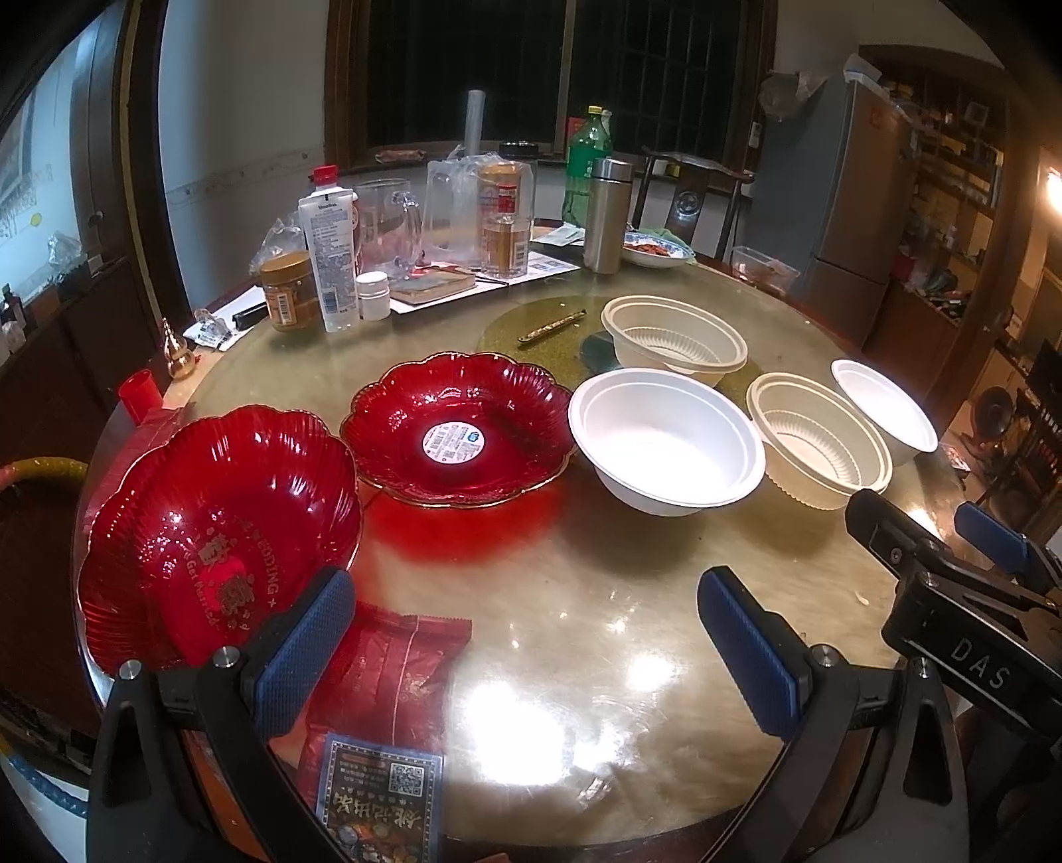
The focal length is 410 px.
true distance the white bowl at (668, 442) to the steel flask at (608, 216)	42.3cm.
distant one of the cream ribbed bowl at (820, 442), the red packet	The cream ribbed bowl.
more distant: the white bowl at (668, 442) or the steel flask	The steel flask.
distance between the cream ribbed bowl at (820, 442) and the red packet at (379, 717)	39.9cm.
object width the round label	4.3cm.
